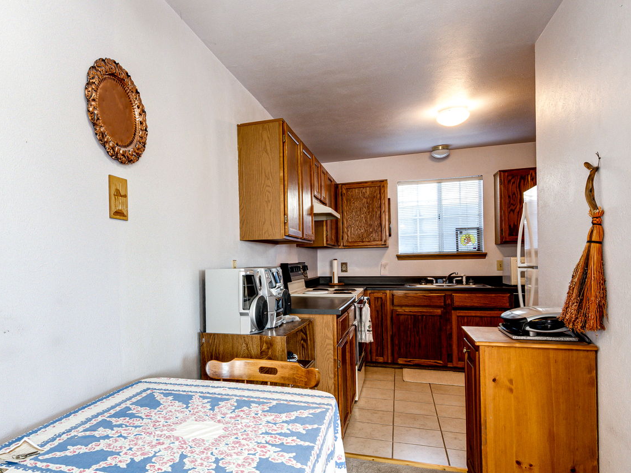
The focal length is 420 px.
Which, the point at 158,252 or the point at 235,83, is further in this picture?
the point at 235,83

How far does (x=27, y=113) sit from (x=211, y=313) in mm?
1425

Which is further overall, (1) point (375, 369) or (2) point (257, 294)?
(1) point (375, 369)

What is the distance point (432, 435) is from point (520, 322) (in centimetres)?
137

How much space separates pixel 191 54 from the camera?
2410 mm

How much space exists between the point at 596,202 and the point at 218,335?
186 centimetres

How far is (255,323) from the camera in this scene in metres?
2.30

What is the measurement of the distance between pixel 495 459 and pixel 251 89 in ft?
9.34

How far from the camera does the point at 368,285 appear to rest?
576 cm

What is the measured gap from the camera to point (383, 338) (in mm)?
5160

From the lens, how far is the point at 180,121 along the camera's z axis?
2218 millimetres

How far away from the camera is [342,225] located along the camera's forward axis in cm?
573

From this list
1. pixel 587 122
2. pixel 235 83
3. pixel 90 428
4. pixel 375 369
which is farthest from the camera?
pixel 375 369

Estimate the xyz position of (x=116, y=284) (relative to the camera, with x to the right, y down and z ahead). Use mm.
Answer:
(-827, 199, 1592)

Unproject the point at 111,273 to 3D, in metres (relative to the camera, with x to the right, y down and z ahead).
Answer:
(-0.83, 0.15, 1.56)

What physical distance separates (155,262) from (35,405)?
0.87 metres

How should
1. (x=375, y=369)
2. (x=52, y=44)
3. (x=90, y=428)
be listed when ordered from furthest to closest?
(x=375, y=369) > (x=52, y=44) > (x=90, y=428)

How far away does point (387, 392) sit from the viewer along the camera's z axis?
4233 mm

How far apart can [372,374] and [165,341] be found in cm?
337

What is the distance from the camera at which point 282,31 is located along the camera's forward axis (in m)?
2.56

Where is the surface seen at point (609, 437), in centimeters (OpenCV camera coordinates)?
(117, 86, 204)

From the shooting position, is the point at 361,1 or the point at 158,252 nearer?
the point at 158,252

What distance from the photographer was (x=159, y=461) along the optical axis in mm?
904
